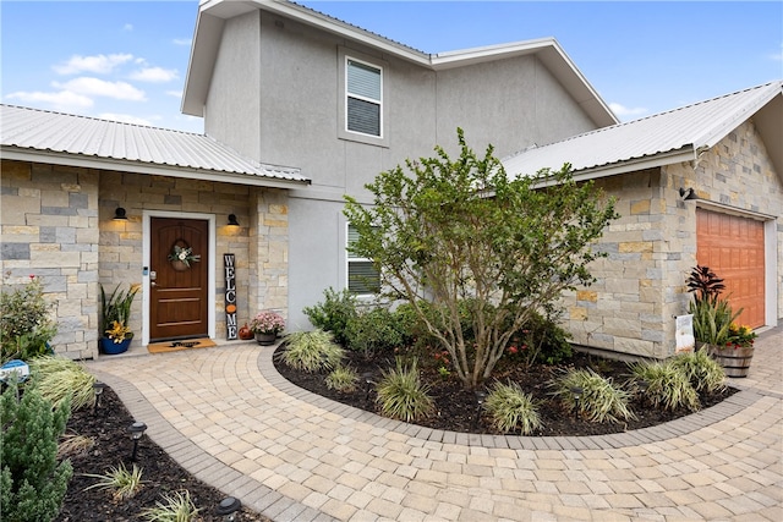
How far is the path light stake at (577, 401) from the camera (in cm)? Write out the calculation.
Edge pixels: (576, 386), (581, 416)
Real size ≈ 30.9 cm
Apparent size = √((581 - 576)² + (416 - 386)²) = 30 px
Focal length ≈ 390 px
Distance = focal length · real size / apparent size = 390 · 30.9 / 30 = 401.7 cm
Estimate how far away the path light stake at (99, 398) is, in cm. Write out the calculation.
Edge pixels: (104, 383), (94, 413)
Real size ≈ 31.8 cm
Apparent size = √((104 - 94)² + (413 - 383)²) = 32 px
Distance = focal length · real size / apparent size = 390 · 31.8 / 32 = 387.6 cm
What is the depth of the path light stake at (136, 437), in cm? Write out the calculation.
Edge pixels: (144, 422), (131, 461)
Real size ≈ 31.9 cm
Apparent size = √((144 - 131)² + (461 - 422)²) = 41 px
Distance = focal length · real size / apparent size = 390 · 31.9 / 41 = 303.4 cm
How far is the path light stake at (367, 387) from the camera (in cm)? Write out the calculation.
Edge pixels: (366, 371), (370, 402)
Real size ≈ 37.4 cm
Apparent size = √((370 - 366)² + (402 - 371)²) = 31 px
Distance = focal length · real size / apparent size = 390 · 37.4 / 31 = 470.5 cm
